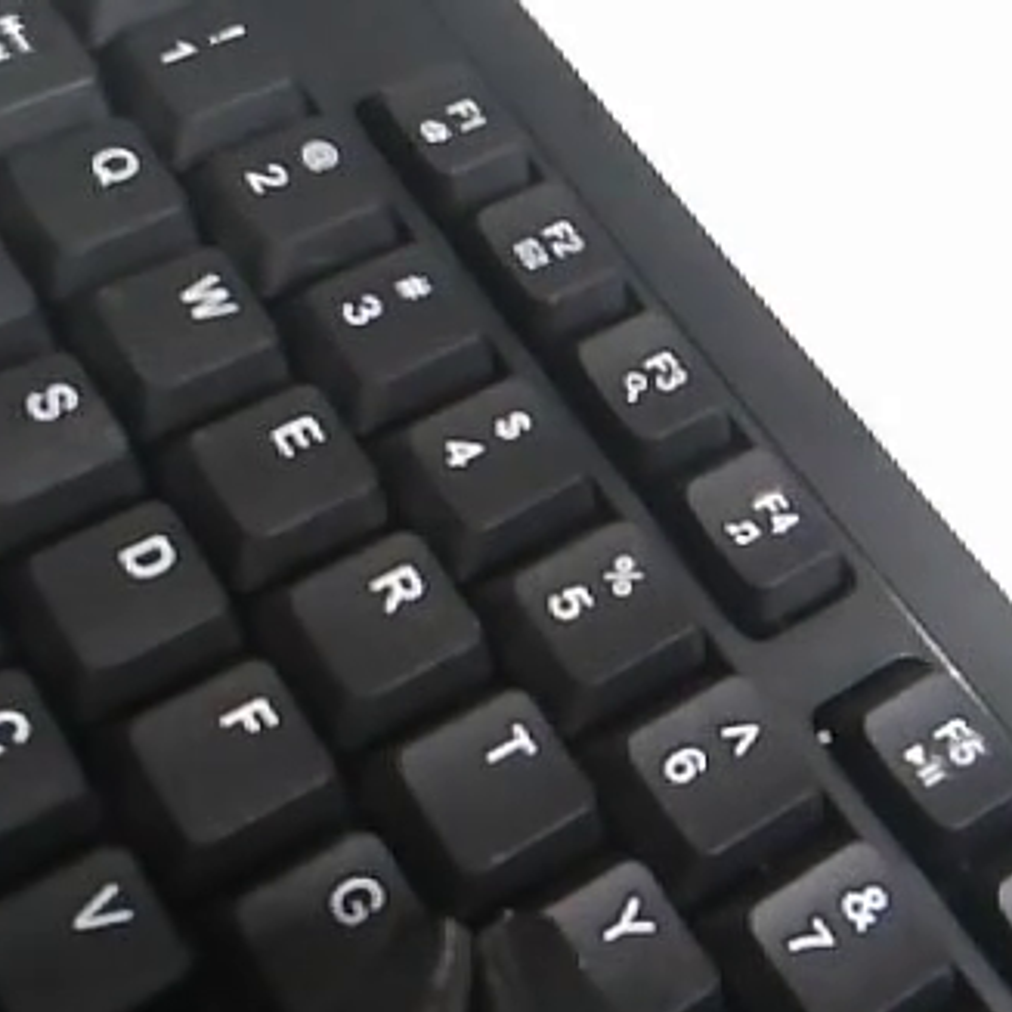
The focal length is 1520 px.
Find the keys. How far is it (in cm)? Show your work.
Position in the image: (143, 586)
Opposite edges: (35, 657), (209, 569)
Span in pixels = sqrt((209 - 35)**2 + (657 - 569)**2) = 195 px
Real span ~ 1.7 cm
Distance from the camera = focal length * real span / span in pixels = 1520 * 1.7 / 195 = 13.3 cm
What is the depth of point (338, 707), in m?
0.137
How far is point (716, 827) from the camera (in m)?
0.136
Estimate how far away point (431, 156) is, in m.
0.165
